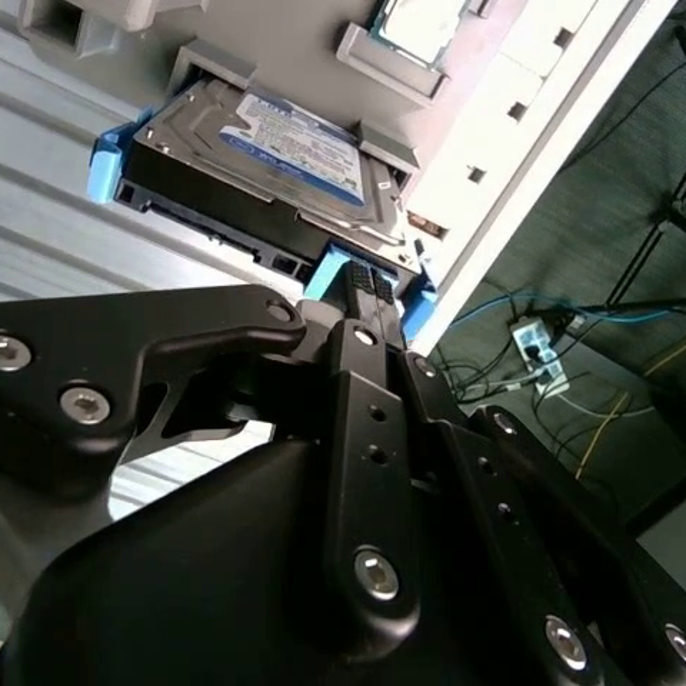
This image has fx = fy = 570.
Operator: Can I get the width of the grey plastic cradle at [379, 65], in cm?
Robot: About 1.7 centimeters
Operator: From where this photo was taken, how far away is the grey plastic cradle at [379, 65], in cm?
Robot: About 28.4 centimeters
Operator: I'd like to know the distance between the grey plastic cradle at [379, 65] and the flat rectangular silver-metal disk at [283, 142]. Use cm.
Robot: About 9.0 centimeters
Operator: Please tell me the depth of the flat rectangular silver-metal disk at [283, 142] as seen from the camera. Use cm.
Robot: About 23.1 centimeters
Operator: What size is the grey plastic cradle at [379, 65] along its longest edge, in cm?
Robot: About 5.5 centimeters
